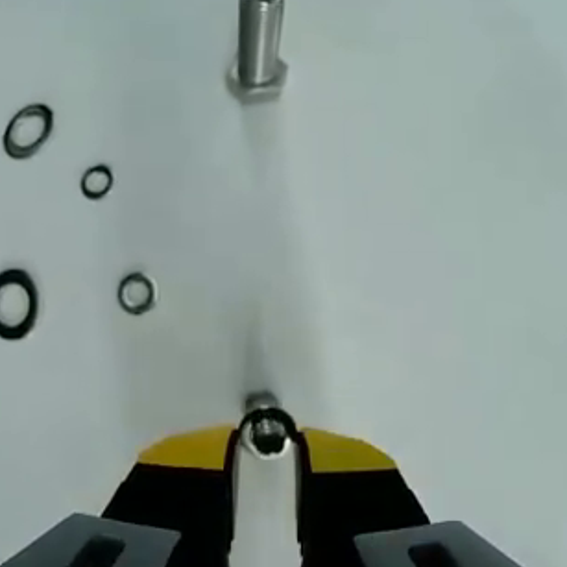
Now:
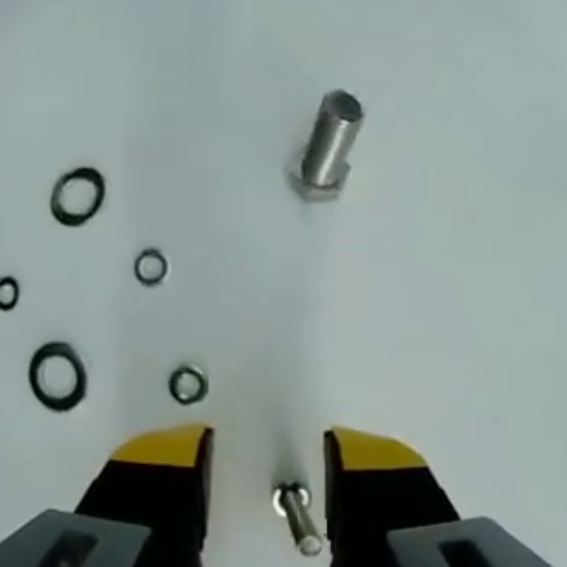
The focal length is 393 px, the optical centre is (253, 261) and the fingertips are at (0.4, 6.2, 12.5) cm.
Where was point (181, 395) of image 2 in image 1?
[129, 303]
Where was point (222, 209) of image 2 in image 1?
[164, 120]
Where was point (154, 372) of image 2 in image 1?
[102, 283]
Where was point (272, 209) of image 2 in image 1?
[213, 114]
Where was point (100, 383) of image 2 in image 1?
[52, 304]
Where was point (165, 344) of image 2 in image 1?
[112, 254]
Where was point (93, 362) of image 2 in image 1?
[45, 284]
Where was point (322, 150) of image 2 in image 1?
[252, 43]
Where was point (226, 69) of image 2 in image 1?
[165, 1]
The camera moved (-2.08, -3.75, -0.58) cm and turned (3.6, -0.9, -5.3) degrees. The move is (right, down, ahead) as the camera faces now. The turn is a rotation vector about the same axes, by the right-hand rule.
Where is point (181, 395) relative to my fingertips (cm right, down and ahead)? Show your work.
Same point in image 1: (129, 303)
Lens distortion: small
With the camera's turn undone = (129, 303) rotated by (-3.6, 0.9, 5.3) degrees = (130, 316)
Parallax in y = 316 - 395 = -79 px
Pixels from centre = 316 - 261 = 55 px
Depth = (focal length · move down - pixels from centre · move ahead) / parallax = (393 · (-3.75) - 55 · (-0.58)) / (-79) = (-1473.75 - (-31.9)) / (-79) = -1441.85 / (-79) = 18.3 cm
Right of the camera ≈ -3.5 cm
Down from the camera ≈ 6.5 cm
From the fingertips = (right, down, depth) - fingertips = (-3.5, 6.5, 18.3) - (0.4, 6.2, 12.5) = (-3.9, 0.3, 5.8) cm
Between the fingers? no
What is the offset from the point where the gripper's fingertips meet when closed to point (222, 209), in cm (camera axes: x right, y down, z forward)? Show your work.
Same point in image 1: (164, 120)
Lens distortion: too large to triangulate
Depth ≈ 20.1 cm
Right of the camera = (x - centre x) · depth / focal length = (222 - 253) · 20.1 / 393 = -1.6 cm
Down from the camera = (y - centre y) · depth / focal length = (209 - 261) · 20.1 / 393 = -2.7 cm
From the fingertips = (right, down, depth) - fingertips = (-1.6, -2.7, 20.1) - (0.4, 6.2, 12.5) = (-2.0, -8.9, 7.6) cm
Between the fingers? no
